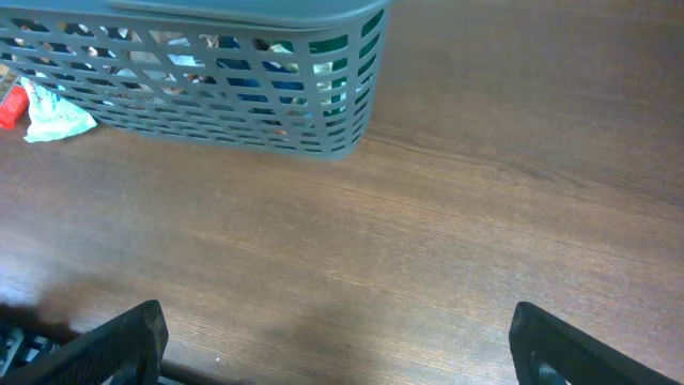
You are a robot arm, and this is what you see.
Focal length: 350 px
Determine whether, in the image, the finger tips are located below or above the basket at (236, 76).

Below.

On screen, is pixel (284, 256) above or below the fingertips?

Above.

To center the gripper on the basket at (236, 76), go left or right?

Left.

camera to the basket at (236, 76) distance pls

26.5 cm.

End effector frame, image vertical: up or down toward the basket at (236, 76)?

Up.

